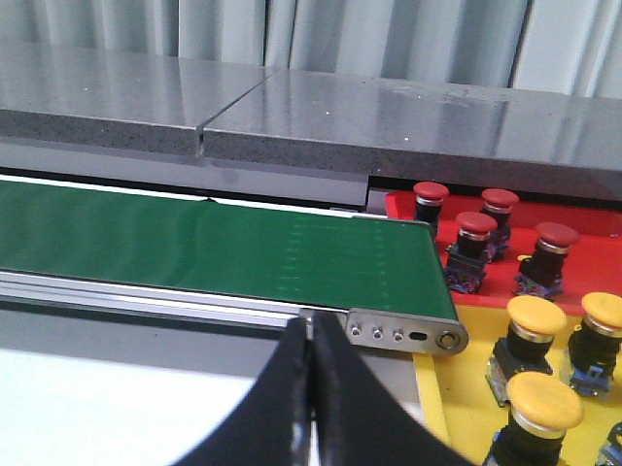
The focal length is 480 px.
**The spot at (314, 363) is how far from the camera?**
3.6 in

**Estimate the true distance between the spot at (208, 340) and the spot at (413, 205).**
13.7 in

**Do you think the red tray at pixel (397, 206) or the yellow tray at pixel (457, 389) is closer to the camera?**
the yellow tray

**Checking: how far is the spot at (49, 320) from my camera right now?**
15.8 in

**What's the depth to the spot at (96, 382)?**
13.6 in

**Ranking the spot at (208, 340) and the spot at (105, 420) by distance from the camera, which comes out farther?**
the spot at (208, 340)

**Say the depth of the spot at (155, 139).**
24.5 in

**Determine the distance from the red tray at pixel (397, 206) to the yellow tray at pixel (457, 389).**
12.1 in

